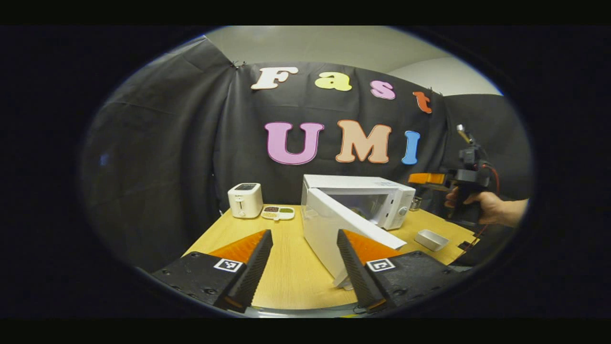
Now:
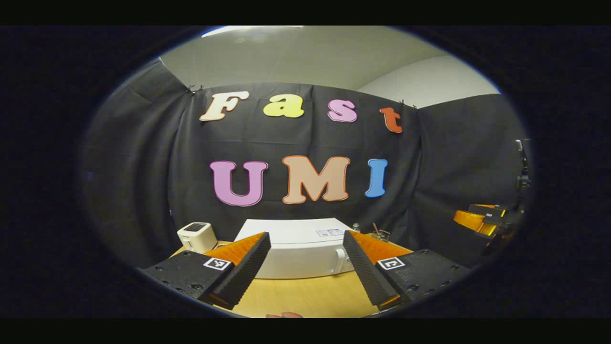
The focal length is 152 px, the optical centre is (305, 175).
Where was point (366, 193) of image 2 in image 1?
[403, 160]
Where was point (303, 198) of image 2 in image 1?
[353, 157]
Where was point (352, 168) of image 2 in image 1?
[392, 137]
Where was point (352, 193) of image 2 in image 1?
[391, 158]
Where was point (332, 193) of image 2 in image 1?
[376, 155]
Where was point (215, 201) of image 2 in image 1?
[266, 160]
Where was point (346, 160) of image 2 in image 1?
[388, 129]
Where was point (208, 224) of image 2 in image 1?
[258, 185]
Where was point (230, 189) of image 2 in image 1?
[285, 148]
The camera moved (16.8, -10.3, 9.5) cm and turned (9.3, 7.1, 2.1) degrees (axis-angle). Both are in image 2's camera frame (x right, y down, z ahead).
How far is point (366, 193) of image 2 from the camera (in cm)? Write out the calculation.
Same point in image 1: (403, 160)
Lens distortion: too large to triangulate
Depth by eye ≈ 82.5 cm
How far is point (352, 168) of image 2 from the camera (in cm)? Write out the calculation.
Same point in image 1: (392, 137)
Lens distortion: too large to triangulate
Depth by eye ≈ 81.0 cm
